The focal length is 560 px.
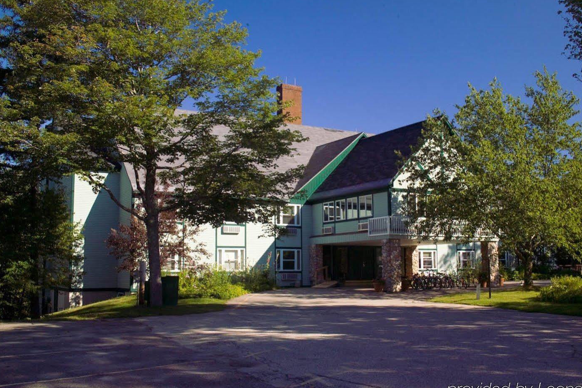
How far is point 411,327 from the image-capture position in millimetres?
14355

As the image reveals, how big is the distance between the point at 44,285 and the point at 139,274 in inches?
251

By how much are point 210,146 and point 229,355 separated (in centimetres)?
1069

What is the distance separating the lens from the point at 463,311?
19.0 m

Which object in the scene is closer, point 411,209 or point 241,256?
point 411,209

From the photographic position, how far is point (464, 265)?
37815 mm

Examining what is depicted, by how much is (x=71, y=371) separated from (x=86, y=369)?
0.23 metres

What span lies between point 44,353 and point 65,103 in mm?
9556

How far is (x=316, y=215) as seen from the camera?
3645cm

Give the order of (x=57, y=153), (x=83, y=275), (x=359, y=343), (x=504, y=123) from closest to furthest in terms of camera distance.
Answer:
(x=359, y=343) → (x=57, y=153) → (x=504, y=123) → (x=83, y=275)

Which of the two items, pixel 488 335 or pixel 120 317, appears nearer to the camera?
pixel 488 335

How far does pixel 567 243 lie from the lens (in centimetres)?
2439

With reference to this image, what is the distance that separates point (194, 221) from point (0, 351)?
36.7 feet

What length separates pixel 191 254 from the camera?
102ft

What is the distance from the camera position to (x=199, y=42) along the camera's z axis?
1945 cm

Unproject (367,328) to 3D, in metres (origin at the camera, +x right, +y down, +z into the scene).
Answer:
(1.98, 3.45, 14.27)

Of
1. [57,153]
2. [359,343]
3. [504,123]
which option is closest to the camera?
[359,343]

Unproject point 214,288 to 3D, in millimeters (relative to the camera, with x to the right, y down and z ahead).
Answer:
(-3650, 4490, 26592)

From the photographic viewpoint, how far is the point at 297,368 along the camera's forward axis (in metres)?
9.08

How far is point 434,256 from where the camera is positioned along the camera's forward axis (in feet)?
121

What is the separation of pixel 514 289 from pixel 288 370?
21999mm

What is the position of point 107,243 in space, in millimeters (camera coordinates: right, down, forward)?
(-9105, 2448, 27727)

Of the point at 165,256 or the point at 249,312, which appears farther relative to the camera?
the point at 165,256
